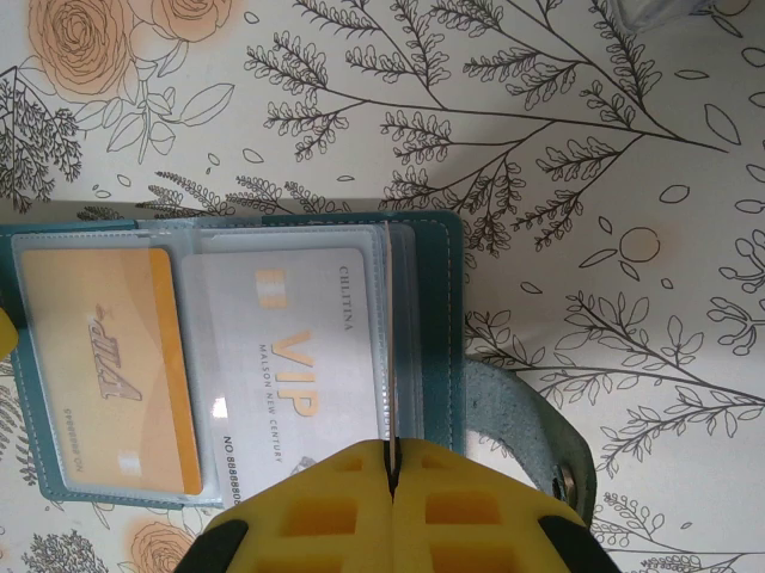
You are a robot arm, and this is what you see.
Q: In a 1x2 grid whose cells are indexed by decreasing x, which cell contains the orange card at (102, 358), column 0 or column 1?
A: Column 1.
Q: Between the orange card at (102, 358) and the image centre, which has the smaller pixel x-coordinate, the centre or the object?
A: The object.
